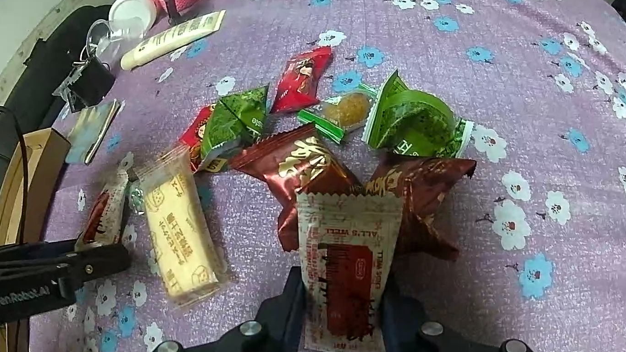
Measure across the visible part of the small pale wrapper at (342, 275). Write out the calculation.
Real size ≈ 3.0 cm
Edge pixels: (302, 275), (387, 276)
Apparent size = √((387 - 302)² + (276 - 275)²) = 85 px
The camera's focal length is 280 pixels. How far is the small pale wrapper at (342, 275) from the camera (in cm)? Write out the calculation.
Distance = focal length × real size / apparent size = 280 × 3.0 / 85 = 9.9 cm
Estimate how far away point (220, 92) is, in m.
0.192
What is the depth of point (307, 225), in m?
0.093
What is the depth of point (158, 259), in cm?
12.9
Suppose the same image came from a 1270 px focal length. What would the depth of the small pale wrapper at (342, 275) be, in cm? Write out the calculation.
Distance = focal length × real size / apparent size = 1270 × 3.0 / 85 = 44.8 cm
